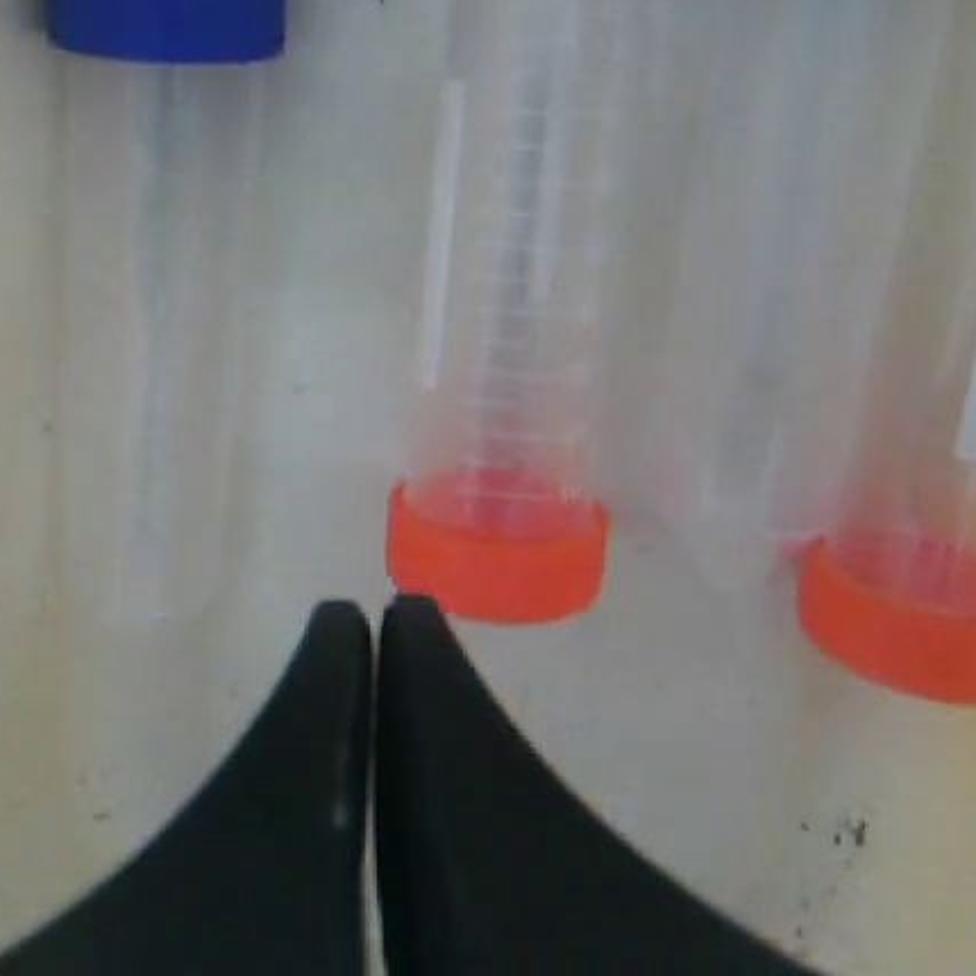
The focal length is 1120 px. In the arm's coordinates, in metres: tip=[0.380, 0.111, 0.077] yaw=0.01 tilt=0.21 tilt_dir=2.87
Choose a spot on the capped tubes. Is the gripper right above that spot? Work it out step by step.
Capped tubes: pixel (507, 341)
Spot straight below the gripper: (455, 461)
Gap right in the image ≈ 0.007 m
Gap up in the image ≈ 0.017 m
Image right, in the arm's axes = (cos(yaw), sin(yaw)) = (cos(0.01), sin(0.01)) = (1.000, 0.010)
Image up, in the arm's axes = (-sin(yaw), cos(yaw)) = (-0.010, 1.000)
Move = gap right · image right + gap up · image up = 0.007 · (1.000, 0.010) + 0.017 · (-0.010, 1.000) = (0.007, 0.017) m
New position = tip + move = (0.380, 0.111) + (0.007, 0.017) = (0.387, 0.128) m
Length of the move = √(0.007² + 0.017²) = 0.018 m
Lined up (within 0.02 m)? 0.018 < 0.02, so yes
